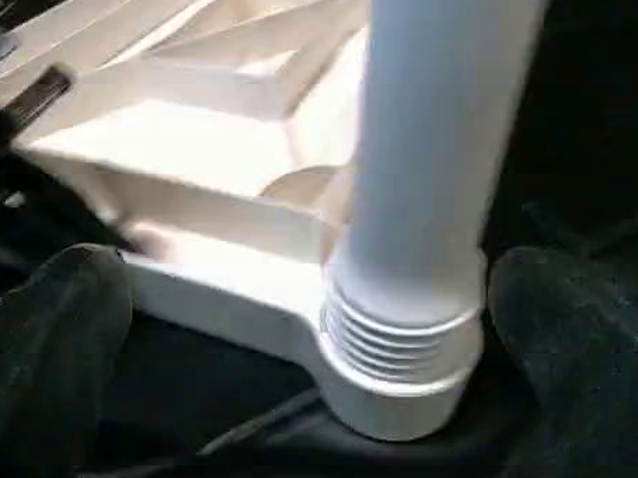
Between the spot at (80,219) and the spot at (442,386), what's closest to the camera?
(a) the spot at (80,219)
(b) the spot at (442,386)
b
Estimate the real-world distance between the spot at (352,372) and the spot at (202,97).
(a) 10 in
(b) 18 in
a
Can you tell how far the spot at (352,372) is from the camera?
(a) 5 in
(b) 8 in
b
Which sits closer to the camera, the spot at (108,74) or the spot at (440,411), in this frame?
(a) the spot at (108,74)
(b) the spot at (440,411)
b
